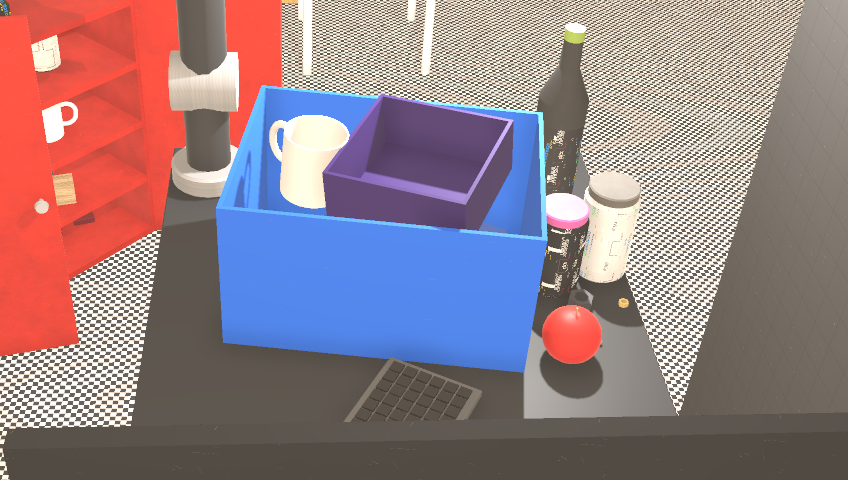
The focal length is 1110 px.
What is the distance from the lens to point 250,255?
137.0cm

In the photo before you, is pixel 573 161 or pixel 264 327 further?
pixel 573 161

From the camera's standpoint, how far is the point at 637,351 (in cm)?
150.7

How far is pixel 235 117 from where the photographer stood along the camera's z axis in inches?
101.94

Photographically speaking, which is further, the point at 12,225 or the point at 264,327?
the point at 12,225

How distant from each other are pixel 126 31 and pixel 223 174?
938 mm

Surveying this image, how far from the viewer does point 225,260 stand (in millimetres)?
1377

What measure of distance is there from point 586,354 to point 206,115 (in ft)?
2.18

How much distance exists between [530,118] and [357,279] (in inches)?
14.54

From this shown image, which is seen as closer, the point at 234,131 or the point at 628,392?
the point at 628,392

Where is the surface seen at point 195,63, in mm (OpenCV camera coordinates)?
(-330, -255, 1599)

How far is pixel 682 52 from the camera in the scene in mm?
3824

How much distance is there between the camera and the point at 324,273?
1379 millimetres

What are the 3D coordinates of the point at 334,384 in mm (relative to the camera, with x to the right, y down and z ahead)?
(-115, 185, 1416)

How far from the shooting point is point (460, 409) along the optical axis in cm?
137.4

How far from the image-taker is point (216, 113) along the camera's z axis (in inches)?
65.15

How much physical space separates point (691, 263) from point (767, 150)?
0.99m

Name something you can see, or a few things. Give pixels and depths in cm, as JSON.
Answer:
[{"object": "bottle", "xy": [564, 114], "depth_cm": 164.5}, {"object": "bin", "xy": [420, 163], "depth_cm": 152.1}]
